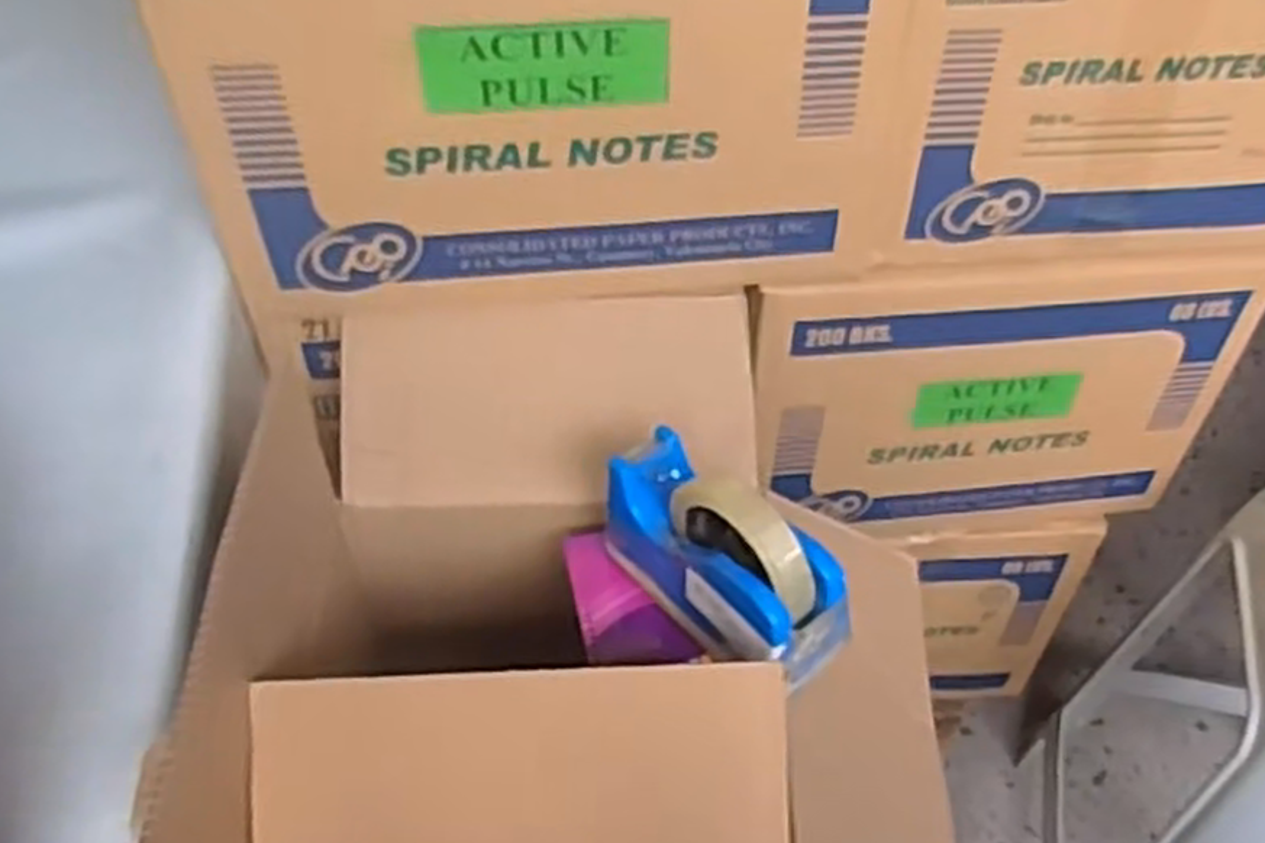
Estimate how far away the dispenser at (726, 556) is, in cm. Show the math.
Edge pixels: (608, 462), (838, 647)
True size: about 17.2 cm
Size in the image = sqrt((838 - 608)^2 + (647 - 462)^2) = 295 px
Focal length: about 1160 px
Distance from the camera = focal length * true size / size in the image = 1160 * 17.2 / 295 = 67.6 cm
